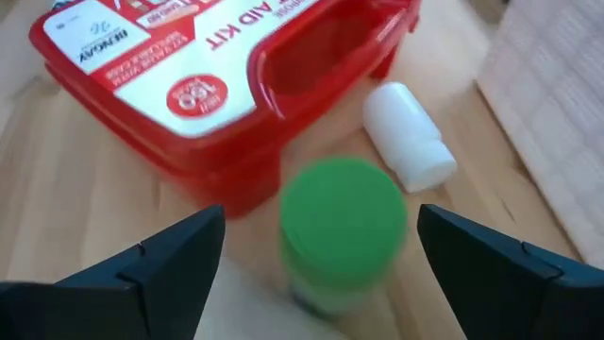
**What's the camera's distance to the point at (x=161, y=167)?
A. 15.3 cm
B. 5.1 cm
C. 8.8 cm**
A. 15.3 cm

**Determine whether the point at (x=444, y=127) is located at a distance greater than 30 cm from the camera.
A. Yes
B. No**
B. No

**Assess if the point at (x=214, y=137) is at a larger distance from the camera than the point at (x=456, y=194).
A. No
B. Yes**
A. No

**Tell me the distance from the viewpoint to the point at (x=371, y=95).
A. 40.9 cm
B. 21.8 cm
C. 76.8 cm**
B. 21.8 cm

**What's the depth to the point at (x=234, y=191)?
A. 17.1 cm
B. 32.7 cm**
A. 17.1 cm

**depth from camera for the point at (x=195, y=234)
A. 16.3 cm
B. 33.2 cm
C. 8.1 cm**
C. 8.1 cm

